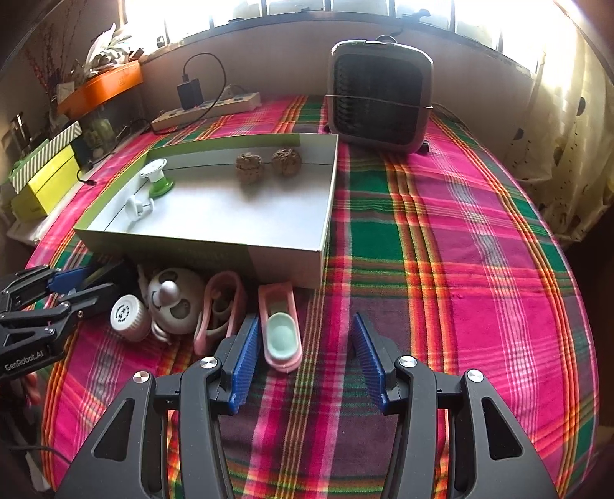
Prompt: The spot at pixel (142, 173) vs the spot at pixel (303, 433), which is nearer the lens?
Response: the spot at pixel (303, 433)

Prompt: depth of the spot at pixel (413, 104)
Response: 185 mm

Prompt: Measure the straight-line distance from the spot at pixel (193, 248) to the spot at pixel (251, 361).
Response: 74 mm

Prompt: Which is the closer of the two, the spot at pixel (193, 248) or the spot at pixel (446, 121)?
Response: the spot at pixel (193, 248)

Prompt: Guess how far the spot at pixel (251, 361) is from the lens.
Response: 92 mm

